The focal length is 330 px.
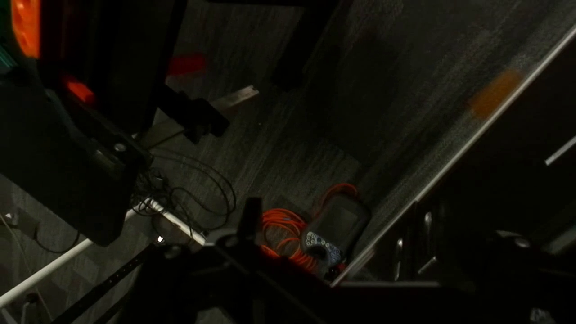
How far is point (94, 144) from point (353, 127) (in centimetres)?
93.3

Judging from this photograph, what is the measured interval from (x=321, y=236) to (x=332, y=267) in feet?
0.428

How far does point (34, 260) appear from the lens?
7.469 ft

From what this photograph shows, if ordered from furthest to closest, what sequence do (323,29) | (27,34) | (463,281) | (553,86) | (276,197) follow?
(276,197) → (323,29) → (553,86) → (463,281) → (27,34)

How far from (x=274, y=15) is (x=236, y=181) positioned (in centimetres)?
65.6

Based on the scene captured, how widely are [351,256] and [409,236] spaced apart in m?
0.529

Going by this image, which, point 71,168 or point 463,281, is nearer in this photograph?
point 71,168

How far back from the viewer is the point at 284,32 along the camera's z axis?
40.94 inches

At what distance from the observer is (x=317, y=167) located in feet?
3.969

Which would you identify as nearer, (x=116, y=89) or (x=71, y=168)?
(x=116, y=89)

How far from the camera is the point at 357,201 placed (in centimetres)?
119.5

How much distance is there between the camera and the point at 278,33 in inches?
41.26

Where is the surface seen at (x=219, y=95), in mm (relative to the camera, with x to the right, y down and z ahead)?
(-259, -254, 1222)

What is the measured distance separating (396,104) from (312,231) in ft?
1.846

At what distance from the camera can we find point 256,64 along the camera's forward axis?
1.118m

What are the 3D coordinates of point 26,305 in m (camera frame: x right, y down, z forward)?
(-1.838, 0.987, 2.310)

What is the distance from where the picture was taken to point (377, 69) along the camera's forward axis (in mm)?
995

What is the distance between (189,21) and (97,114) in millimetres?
1014

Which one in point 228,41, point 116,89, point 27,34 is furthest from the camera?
point 228,41

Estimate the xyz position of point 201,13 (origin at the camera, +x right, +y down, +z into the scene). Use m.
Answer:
(-0.297, -0.510, 1.115)

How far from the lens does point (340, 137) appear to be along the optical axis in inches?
44.50

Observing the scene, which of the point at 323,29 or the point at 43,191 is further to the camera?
the point at 323,29

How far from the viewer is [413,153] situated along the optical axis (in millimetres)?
1065
